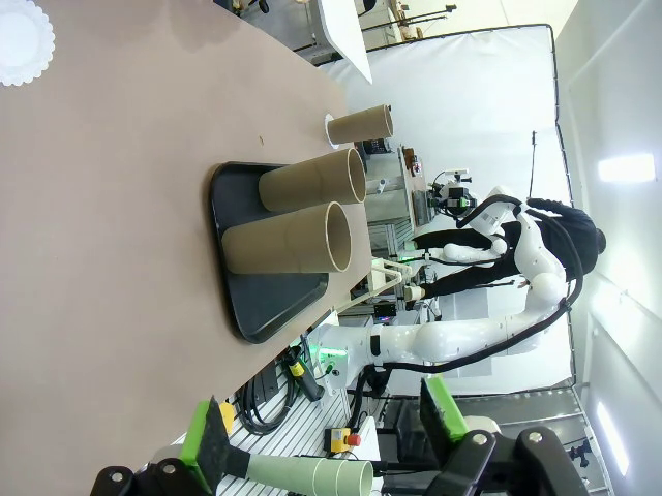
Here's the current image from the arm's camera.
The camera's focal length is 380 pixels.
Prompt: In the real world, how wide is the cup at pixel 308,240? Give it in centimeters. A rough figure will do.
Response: 7 centimeters

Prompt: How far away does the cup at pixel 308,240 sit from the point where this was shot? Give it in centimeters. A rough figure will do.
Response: 41 centimeters

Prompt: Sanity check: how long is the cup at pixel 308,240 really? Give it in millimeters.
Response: 162 millimeters

